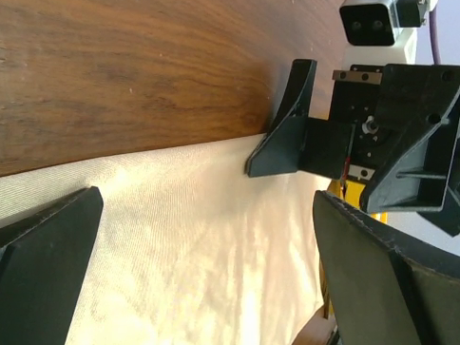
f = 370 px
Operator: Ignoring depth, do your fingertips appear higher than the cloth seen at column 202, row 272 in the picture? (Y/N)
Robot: Y
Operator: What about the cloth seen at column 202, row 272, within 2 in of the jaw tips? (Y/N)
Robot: N
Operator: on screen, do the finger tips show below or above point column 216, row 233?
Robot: above
